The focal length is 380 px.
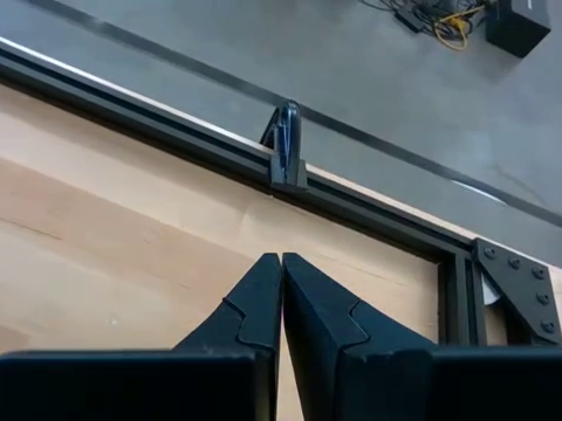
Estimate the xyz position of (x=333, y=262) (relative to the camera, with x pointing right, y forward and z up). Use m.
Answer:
(0.035, 0.263, -0.035)

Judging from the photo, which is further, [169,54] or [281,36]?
[281,36]

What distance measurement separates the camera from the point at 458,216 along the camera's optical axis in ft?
5.382

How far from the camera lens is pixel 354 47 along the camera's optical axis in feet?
6.816

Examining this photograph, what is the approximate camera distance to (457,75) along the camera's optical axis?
2254 millimetres

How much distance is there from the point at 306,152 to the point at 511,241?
3.096ft

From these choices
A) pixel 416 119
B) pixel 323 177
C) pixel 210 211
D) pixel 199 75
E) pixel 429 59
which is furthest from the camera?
pixel 429 59

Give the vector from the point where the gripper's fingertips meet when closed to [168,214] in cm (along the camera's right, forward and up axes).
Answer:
(-7.5, 13.1, 1.5)

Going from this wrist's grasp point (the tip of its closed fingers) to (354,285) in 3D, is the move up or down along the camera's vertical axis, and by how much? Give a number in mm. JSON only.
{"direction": "down", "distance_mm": 33}

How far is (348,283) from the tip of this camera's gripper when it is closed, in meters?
0.158

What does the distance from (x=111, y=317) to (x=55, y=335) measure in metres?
0.028

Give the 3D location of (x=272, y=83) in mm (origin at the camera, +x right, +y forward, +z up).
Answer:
(-43, 1711, 571)

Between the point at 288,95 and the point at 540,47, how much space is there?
2.212 meters

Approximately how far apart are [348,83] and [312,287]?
1945 mm

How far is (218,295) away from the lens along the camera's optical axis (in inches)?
8.85

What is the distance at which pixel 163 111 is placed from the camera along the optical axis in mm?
262

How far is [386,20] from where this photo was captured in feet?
7.692

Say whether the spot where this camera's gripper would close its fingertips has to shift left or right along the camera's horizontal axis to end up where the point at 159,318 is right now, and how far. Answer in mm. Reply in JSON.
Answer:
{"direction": "left", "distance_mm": 69}

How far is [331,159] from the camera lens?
157.7cm

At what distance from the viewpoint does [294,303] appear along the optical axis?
0.284ft

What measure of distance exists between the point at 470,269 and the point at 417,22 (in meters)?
2.530

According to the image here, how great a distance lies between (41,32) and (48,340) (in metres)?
1.705

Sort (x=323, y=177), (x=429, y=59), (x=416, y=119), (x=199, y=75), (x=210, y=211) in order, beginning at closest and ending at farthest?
(x=210, y=211) → (x=323, y=177) → (x=199, y=75) → (x=416, y=119) → (x=429, y=59)

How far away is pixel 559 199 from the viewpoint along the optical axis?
75.98 inches

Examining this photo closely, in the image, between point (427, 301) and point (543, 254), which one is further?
point (543, 254)

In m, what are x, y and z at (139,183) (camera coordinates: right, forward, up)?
(-0.094, 0.246, 0.018)

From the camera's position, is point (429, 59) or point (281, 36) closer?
point (281, 36)
